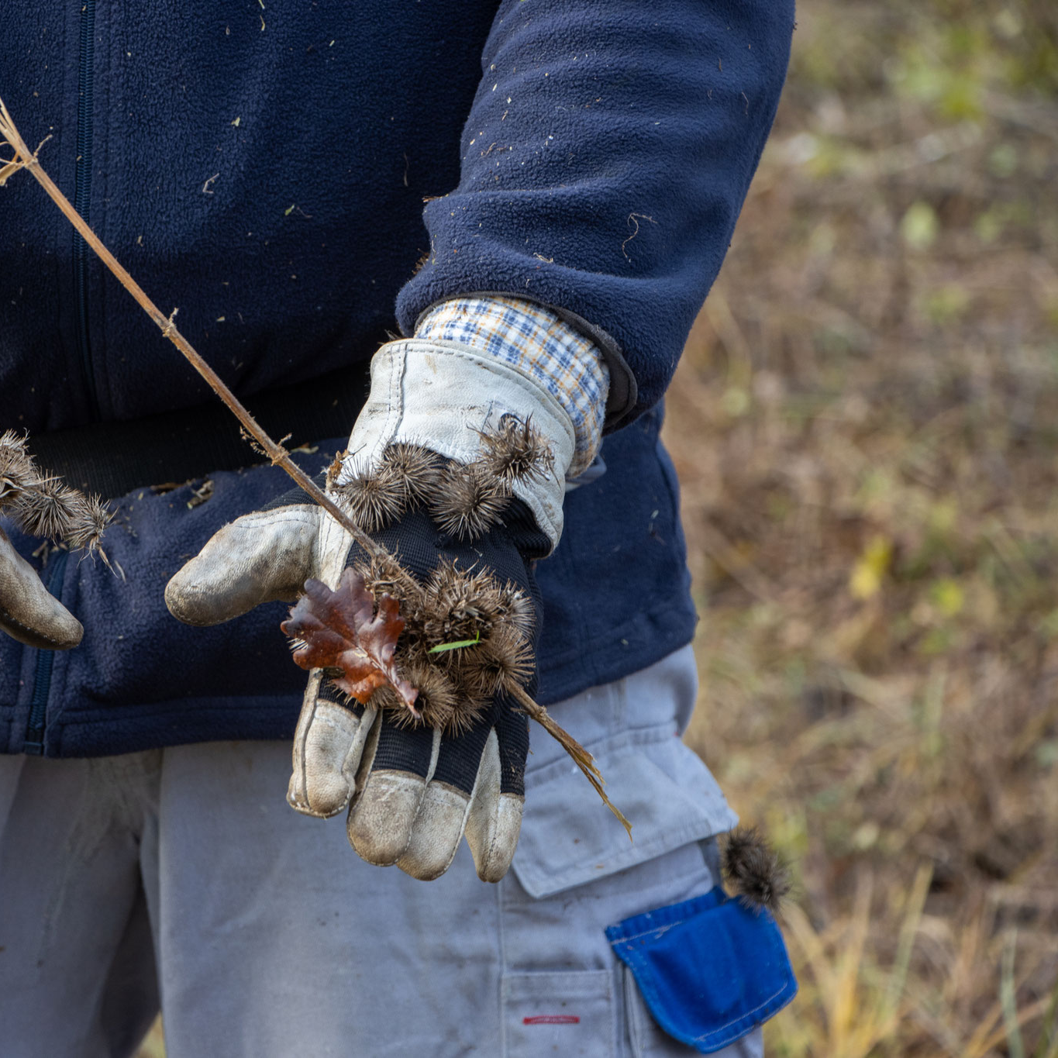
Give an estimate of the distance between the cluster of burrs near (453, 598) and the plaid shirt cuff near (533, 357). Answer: 11.8 centimeters
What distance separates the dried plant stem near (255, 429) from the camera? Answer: 80.4 centimeters
